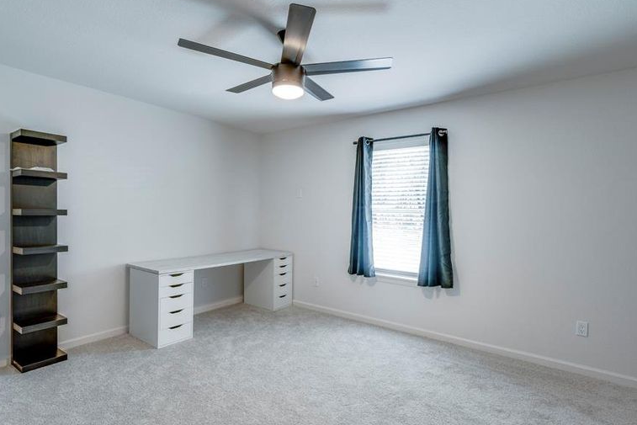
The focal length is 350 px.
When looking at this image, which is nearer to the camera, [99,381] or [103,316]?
[99,381]

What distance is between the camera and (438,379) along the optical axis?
270cm

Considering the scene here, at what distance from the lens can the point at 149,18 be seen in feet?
6.70

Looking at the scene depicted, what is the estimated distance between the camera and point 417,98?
3.42 m

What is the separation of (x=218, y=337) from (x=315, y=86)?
2566mm

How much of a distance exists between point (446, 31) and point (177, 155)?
10.1 ft

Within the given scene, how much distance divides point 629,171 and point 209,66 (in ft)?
10.9

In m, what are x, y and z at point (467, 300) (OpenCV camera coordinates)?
(1.43, 0.84, 3.38)

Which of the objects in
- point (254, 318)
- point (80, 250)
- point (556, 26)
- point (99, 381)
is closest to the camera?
point (556, 26)

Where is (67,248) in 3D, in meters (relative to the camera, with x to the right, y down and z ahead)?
(-2.05, 0.29, 2.85)

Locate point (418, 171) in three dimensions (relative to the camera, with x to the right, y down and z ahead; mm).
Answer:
(1061, -440, 3699)

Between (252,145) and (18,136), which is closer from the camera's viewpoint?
(18,136)

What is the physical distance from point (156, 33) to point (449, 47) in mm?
1921

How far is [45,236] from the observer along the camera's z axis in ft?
9.48

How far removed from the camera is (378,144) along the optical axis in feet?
12.9

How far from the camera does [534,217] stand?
9.98 feet

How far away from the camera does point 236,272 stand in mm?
4696

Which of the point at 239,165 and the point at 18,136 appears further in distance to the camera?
the point at 239,165

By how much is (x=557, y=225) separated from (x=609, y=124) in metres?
0.87

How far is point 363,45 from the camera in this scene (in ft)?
7.59

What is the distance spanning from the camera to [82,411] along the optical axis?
7.19 ft

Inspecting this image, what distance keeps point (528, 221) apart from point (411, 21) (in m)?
2.05

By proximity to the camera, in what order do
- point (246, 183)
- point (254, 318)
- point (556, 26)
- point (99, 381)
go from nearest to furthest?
point (556, 26) < point (99, 381) < point (254, 318) < point (246, 183)
